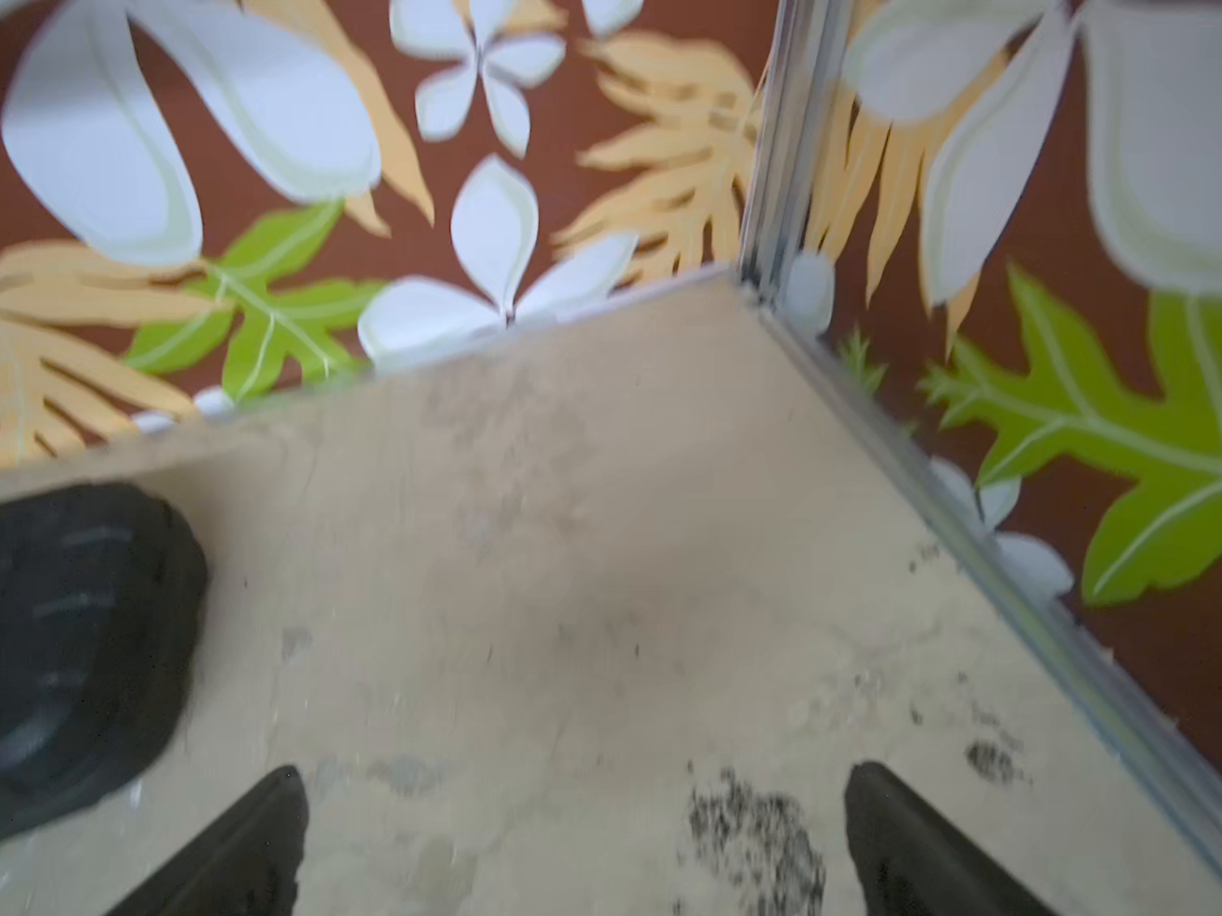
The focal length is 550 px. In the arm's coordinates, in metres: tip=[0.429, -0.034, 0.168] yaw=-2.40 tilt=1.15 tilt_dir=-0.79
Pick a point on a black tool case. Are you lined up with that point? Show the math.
Black tool case: at (2, 630)
Going straight down, the gripper lands at: (613, 892)
Error right in the image ≈ -0.254 m
Error up in the image ≈ 0.079 m
Image right, in the arm's axes = (cos(yaw), sin(yaw)) = (cos(-2.40), sin(-2.40)) = (-0.737, -0.675)
Image up, in the arm's axes = (-sin(yaw), cos(yaw)) = (0.675, -0.737)
Move = error right * image right + error up * image up = -0.254 * (-0.737, -0.675) + 0.079 * (0.675, -0.737) = (0.241, 0.113) m
Goal = tip + move = (0.429, -0.034) + (0.241, 0.113) = (0.670, 0.079) m
Length of the move = sqrt(0.241^2 + 0.113^2) = 0.266 m
Lined up (within 0.02 m)? 0.266 >= 0.02, so no
